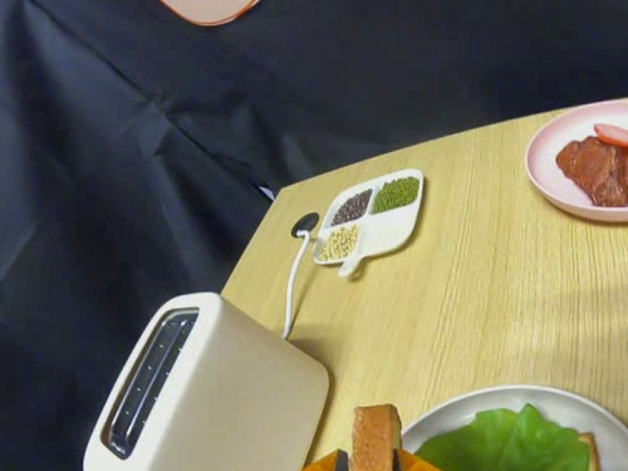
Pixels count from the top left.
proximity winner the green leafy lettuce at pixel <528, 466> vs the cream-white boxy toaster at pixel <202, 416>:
the green leafy lettuce
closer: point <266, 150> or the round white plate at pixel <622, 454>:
the round white plate at pixel <622, 454>
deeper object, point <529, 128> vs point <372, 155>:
point <372, 155>
